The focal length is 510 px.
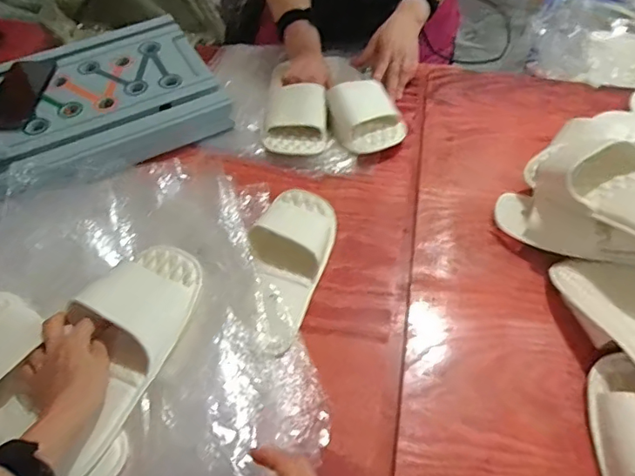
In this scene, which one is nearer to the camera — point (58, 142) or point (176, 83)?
point (58, 142)

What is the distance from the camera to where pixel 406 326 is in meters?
0.624

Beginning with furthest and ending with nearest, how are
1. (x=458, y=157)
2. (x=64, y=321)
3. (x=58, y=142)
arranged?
(x=458, y=157), (x=58, y=142), (x=64, y=321)

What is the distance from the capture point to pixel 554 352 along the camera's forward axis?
0.593 meters

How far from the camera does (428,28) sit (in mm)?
938

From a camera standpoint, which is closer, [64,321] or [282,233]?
[64,321]

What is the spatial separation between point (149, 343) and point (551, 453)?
1.382 feet

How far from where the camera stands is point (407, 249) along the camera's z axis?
687 millimetres

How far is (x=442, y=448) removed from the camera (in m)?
0.541

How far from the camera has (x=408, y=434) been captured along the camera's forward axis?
55.5cm

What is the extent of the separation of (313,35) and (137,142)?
33.8 cm

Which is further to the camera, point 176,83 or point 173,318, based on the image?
point 176,83

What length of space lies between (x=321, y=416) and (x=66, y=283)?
1.101 feet

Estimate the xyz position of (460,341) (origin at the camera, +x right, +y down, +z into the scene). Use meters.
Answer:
(0.163, 0.117, 0.608)

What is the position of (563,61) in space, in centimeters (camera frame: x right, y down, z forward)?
(45.3, -32.9, 94.5)

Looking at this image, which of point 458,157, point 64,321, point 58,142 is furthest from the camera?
point 458,157

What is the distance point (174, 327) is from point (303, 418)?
17.0 cm

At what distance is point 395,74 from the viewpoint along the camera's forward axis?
833 millimetres

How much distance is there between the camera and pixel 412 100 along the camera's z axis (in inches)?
33.48

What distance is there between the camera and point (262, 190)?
73.6 cm

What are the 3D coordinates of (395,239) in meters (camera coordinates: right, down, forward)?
(0.104, 0.001, 0.696)

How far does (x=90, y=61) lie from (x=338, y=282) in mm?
543
